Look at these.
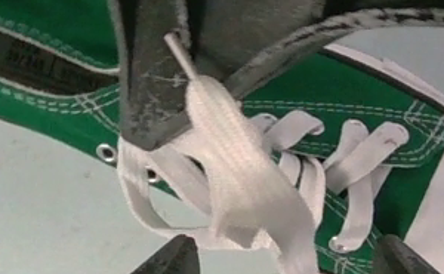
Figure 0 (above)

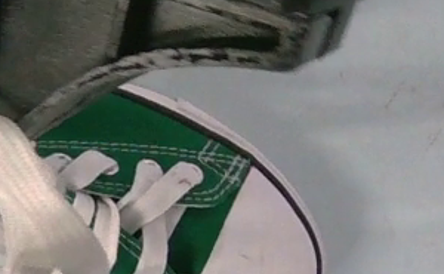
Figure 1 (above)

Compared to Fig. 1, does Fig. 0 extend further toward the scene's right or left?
left

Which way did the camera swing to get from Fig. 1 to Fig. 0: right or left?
left

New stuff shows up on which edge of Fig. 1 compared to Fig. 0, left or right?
right

